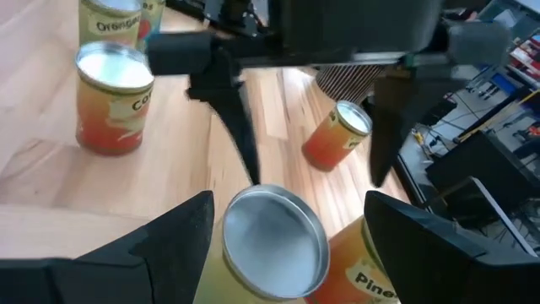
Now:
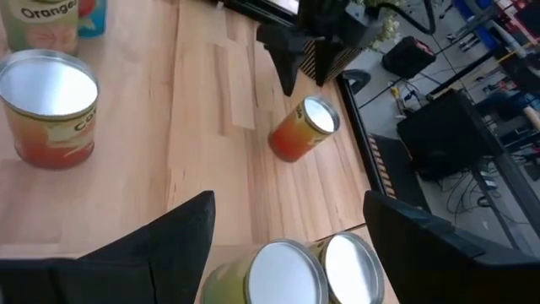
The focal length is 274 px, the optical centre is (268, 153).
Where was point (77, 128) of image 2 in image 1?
[134, 107]
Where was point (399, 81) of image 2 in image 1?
[421, 128]
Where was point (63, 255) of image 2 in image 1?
[109, 232]
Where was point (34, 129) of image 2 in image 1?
[98, 104]
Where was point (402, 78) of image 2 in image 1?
[424, 125]
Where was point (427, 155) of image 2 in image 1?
[463, 200]
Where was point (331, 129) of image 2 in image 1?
[365, 130]
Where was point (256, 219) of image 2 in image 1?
hidden
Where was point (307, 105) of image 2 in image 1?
[340, 109]
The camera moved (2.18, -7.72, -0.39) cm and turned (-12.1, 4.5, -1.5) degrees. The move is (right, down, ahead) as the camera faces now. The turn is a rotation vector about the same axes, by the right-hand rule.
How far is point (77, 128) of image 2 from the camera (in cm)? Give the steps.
Match in image 1: (134, 107)
Lens distortion: small
With the camera's turn undone = (134, 107) rotated by (12.1, -4.5, 1.5) degrees = (99, 36)
Parallax in y = 36 - 128 = -92 px
Pixels from centre = 36 - 153 = -117 px
Depth = (focal length × move down - pixels from centre × move ahead) / parallax = (274 × (-7.72) - (-117) × (-0.39)) / (-92) = (-2115.28 - 45.63) / (-92) = -2160.91 / (-92) = 23.5 cm
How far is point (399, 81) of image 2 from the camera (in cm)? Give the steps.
Match in image 1: (421, 128)
Lens distortion: small
With the camera's turn undone = (421, 128) rotated by (12.1, -4.5, 1.5) degrees = (401, 74)
Parallax in y = 74 - 81 = -7 px, too small to triangulate
Depth ≈ 330.4 cm
